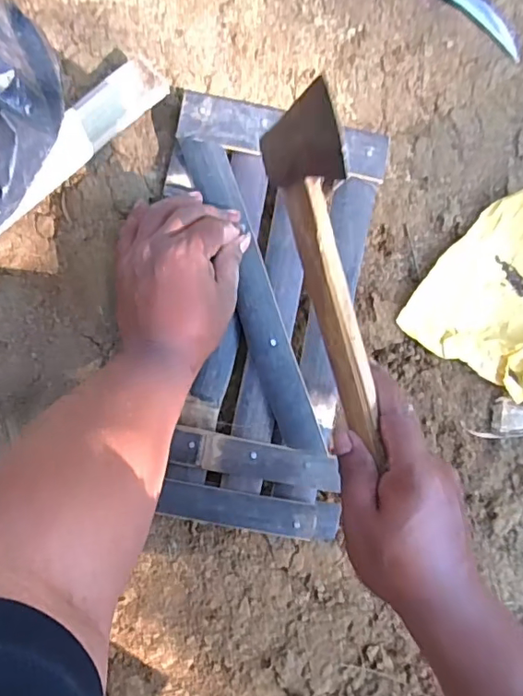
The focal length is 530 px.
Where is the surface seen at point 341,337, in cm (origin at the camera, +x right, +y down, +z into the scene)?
(4.7, -0.4, 32.6)

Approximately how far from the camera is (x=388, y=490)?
0.319 metres

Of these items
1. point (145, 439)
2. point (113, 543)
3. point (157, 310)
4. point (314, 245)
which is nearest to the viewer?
point (113, 543)

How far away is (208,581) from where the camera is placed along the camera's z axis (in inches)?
17.59

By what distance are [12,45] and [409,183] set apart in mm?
345

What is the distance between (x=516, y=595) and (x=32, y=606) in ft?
1.546

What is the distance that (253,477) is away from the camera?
0.428m

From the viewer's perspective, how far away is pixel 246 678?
441 millimetres

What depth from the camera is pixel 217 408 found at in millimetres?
436

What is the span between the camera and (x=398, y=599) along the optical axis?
310 millimetres

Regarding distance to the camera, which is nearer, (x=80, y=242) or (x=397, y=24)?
(x=80, y=242)

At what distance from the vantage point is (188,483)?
1.389ft

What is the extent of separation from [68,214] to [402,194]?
0.301 metres

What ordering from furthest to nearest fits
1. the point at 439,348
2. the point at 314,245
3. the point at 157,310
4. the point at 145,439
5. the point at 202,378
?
the point at 439,348, the point at 202,378, the point at 157,310, the point at 314,245, the point at 145,439

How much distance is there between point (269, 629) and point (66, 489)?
0.309 meters

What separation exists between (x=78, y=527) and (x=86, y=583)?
2.3cm

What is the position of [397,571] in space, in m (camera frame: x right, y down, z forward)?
(0.079, 0.132, 0.308)

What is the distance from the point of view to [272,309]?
0.448 metres

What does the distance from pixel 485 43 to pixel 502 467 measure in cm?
40.2

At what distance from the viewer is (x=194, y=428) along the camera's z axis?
1.404 feet

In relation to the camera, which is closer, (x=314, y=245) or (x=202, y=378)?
(x=314, y=245)

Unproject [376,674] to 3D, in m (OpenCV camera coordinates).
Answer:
(0.103, 0.295, 0.463)

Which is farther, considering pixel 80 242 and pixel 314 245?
pixel 80 242
